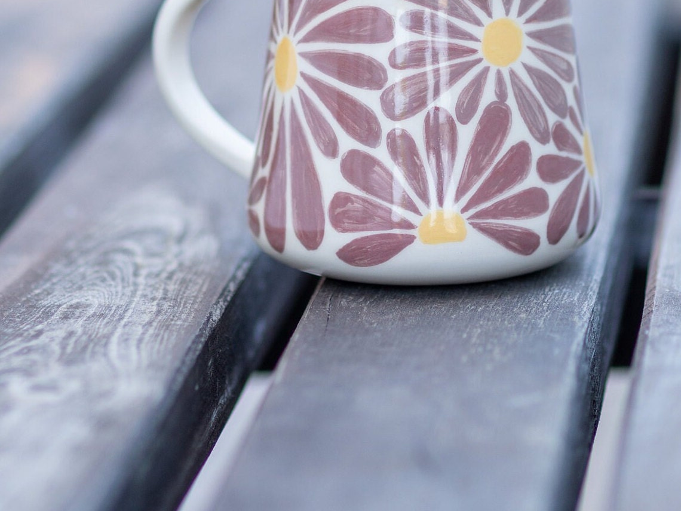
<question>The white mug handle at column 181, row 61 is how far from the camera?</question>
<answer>47.0 centimetres</answer>
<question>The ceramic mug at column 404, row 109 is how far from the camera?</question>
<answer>42.1 centimetres</answer>
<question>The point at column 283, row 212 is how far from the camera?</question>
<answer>43.5 centimetres</answer>
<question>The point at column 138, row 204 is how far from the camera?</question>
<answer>50.5 centimetres</answer>
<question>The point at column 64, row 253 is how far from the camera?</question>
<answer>47.0 centimetres</answer>
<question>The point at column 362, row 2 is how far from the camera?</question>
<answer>42.1 centimetres</answer>
